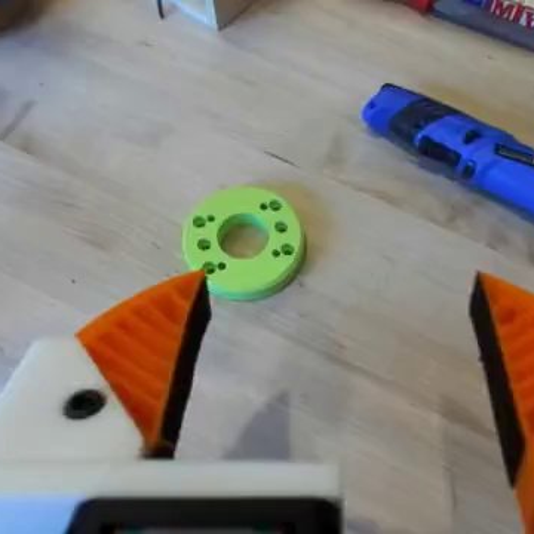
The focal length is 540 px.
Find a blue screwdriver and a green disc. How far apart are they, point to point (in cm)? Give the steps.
Blue screwdriver: pixel (499, 168), depth ≈ 41.2 cm
Green disc: pixel (245, 279), depth ≈ 38.3 cm
Difference across the image ≈ 20.6 cm
Depth difference = 41.2 - 38.3 = 2.9 cm
Total distance = √(difference across the image² + depth difference²) = √(20.6² + 2.9²) = 20.8 cm
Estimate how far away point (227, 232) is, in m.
0.412
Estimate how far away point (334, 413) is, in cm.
36.7
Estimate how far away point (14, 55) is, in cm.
48.1
